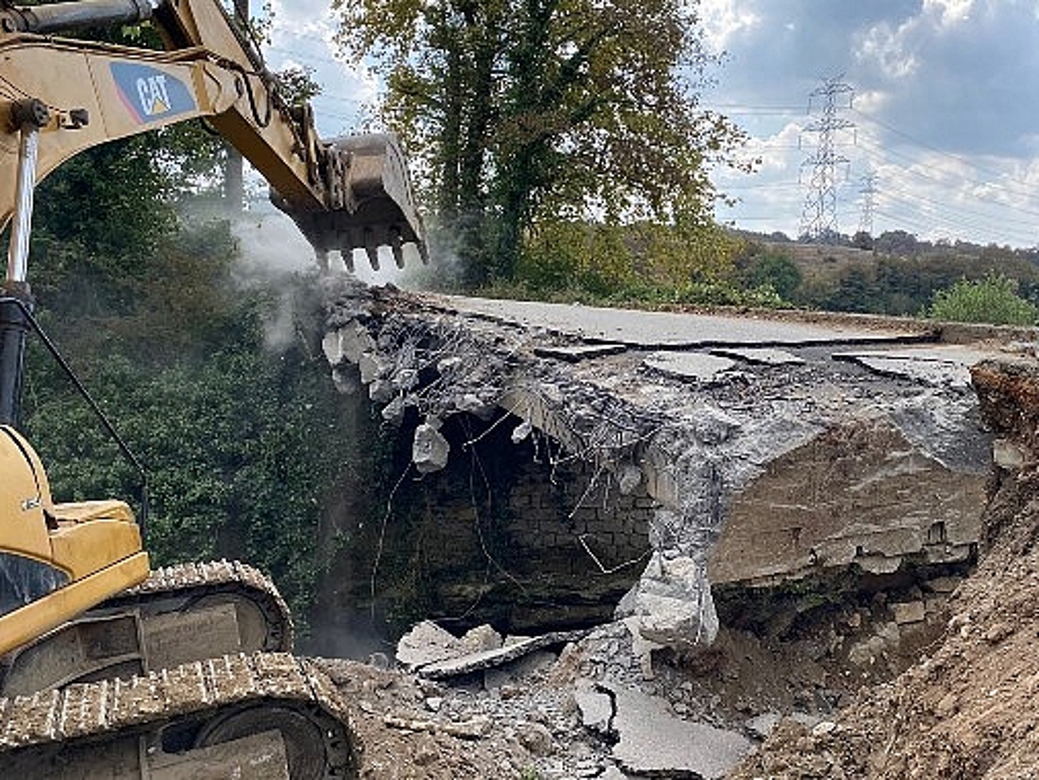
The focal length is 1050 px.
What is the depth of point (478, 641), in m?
7.16
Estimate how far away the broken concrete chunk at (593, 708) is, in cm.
498.8
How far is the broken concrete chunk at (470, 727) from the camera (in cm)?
493.8
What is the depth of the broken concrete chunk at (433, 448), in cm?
721.1
